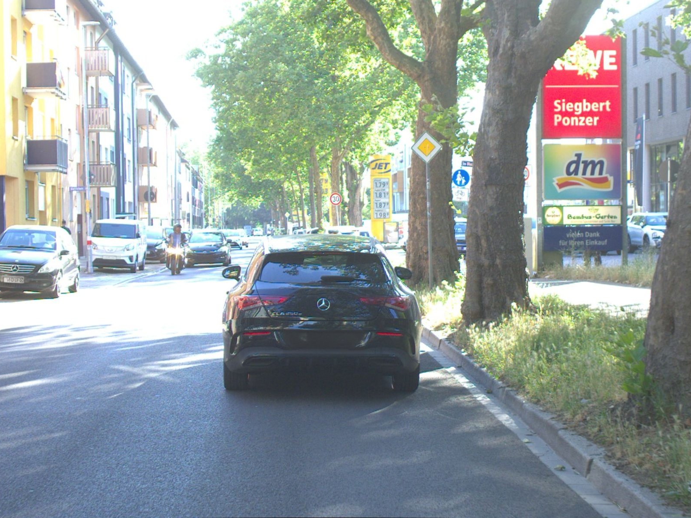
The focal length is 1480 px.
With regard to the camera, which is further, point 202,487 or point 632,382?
point 632,382

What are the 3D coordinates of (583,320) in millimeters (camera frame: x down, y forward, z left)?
(744, 18070, -2895)

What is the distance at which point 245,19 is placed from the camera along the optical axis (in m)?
69.3

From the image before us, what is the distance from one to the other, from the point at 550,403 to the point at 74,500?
4.80 meters

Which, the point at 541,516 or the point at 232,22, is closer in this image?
the point at 541,516

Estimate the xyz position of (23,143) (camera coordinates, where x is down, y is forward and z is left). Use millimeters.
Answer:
(-3949, 50987, 11121)

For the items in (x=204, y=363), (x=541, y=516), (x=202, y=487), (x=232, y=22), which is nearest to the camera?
(x=541, y=516)

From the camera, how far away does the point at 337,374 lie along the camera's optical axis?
12.7 metres

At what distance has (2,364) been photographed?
16.9m

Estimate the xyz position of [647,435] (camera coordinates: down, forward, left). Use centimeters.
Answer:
(108, 919, -186)

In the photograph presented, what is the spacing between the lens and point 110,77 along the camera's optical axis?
258ft

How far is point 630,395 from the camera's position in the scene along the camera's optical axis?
1059cm

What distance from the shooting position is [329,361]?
12.3 metres

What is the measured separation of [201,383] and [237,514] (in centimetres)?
634

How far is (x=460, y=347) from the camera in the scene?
17480 millimetres

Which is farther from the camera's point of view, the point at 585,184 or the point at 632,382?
the point at 585,184

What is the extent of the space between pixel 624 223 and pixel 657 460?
2931 cm

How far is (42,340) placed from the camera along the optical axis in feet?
66.5

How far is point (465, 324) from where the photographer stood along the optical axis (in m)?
19.6

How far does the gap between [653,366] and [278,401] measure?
3.99m

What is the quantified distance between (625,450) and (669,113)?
234ft

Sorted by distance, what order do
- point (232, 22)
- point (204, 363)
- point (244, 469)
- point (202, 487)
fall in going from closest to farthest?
1. point (202, 487)
2. point (244, 469)
3. point (204, 363)
4. point (232, 22)

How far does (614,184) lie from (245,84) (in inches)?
1323
